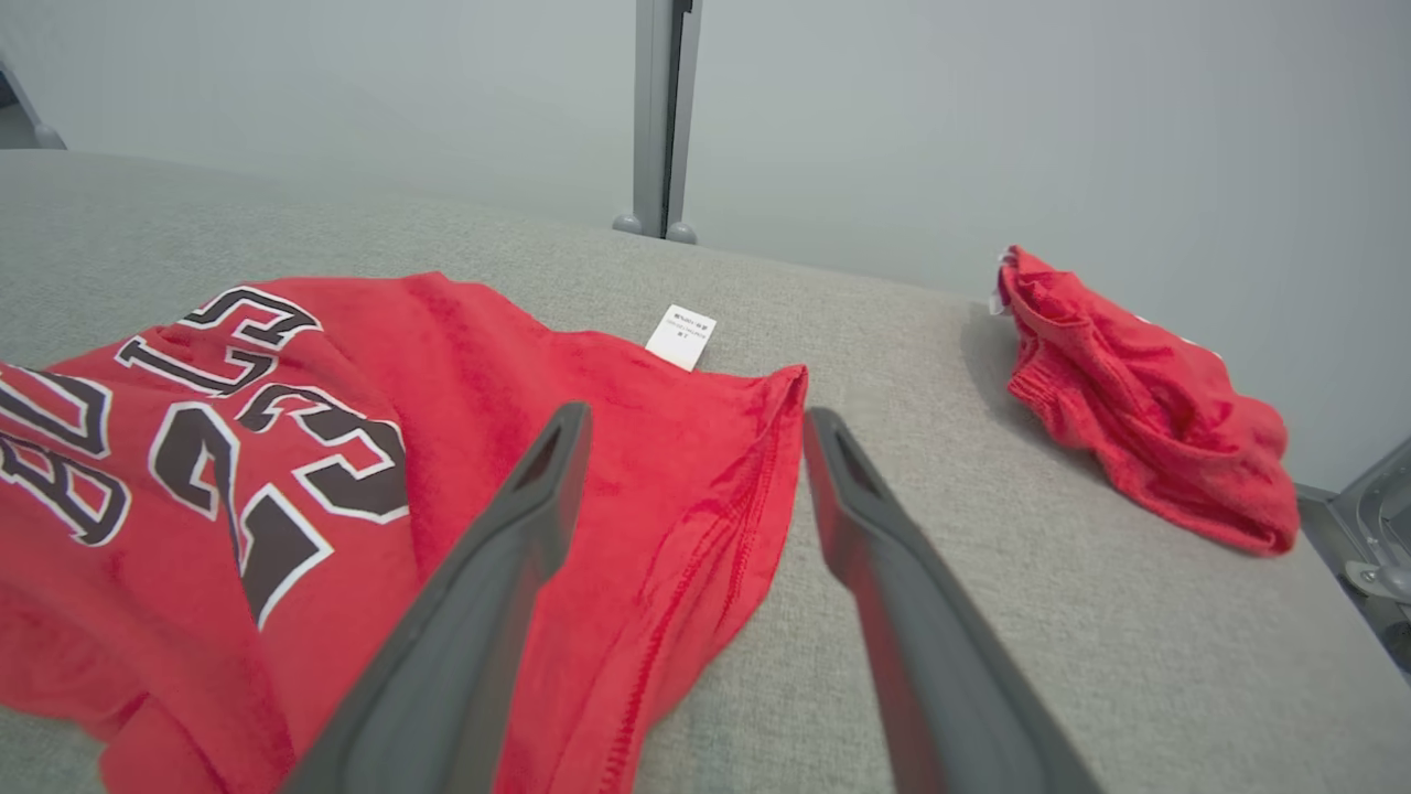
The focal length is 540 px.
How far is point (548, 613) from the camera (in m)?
0.170
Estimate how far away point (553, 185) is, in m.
0.687
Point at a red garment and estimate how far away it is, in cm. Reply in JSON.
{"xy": [301, 428], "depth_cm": 17.3}
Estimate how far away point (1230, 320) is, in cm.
61.8
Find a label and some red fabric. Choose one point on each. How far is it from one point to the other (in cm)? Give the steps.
Label: at (678, 340), depth ≈ 26.6 cm
Red fabric: at (1124, 387), depth ≈ 23.9 cm
Offset in the image plane ≈ 20.4 cm
Depth offset = 26.6 - 23.9 = 2.7 cm
Straight-line distance = √(offset in the image plane² + depth offset²) = √(20.4² + 2.7²) = 20.6 cm
